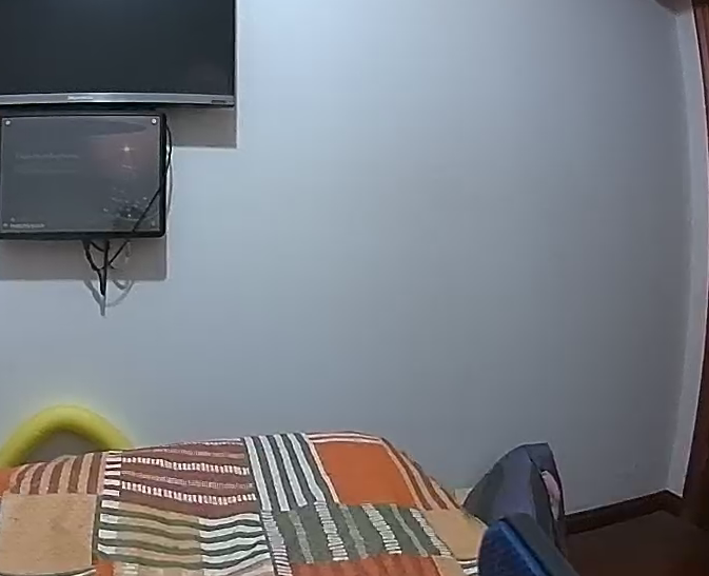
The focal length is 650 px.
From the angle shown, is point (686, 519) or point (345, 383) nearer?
point (345, 383)

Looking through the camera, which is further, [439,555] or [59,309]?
[59,309]

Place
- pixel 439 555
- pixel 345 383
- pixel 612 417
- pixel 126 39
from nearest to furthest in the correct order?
1. pixel 439 555
2. pixel 126 39
3. pixel 345 383
4. pixel 612 417

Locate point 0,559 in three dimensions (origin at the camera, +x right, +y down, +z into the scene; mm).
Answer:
(-373, 296, 578)

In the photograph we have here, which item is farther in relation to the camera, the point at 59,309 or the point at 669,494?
the point at 669,494

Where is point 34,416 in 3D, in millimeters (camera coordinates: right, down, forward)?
(-755, 305, 1383)

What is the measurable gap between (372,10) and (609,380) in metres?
1.376

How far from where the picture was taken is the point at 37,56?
1.278m

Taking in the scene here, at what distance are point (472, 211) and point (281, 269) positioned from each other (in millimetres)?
578

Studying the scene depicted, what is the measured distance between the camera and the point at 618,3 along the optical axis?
2.020 meters

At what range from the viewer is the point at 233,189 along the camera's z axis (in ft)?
5.060

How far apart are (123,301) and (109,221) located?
0.679ft

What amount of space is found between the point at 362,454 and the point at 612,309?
1.395 metres

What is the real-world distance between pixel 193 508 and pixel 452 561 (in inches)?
12.72

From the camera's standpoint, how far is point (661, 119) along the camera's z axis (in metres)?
2.106

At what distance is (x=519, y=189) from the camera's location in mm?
1861

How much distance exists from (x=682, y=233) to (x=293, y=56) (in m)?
1.529

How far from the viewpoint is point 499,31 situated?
1.817m

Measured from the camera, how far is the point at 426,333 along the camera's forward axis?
1.766m

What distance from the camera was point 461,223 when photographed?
1.790 meters

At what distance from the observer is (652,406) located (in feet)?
7.119

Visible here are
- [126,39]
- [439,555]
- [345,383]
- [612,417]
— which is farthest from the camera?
[612,417]

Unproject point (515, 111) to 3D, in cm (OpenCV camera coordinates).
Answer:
(49.4, -52.2, 184.4)
